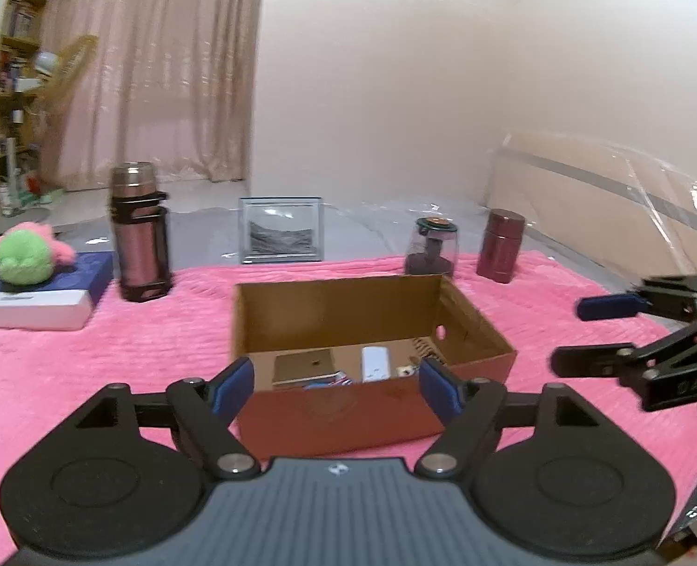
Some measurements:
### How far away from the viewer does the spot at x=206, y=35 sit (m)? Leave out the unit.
1.52

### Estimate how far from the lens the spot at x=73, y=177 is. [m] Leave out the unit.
1.58

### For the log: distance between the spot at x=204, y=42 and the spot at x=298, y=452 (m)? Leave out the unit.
2.13

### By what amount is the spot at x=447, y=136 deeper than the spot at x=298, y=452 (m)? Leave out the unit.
1.14

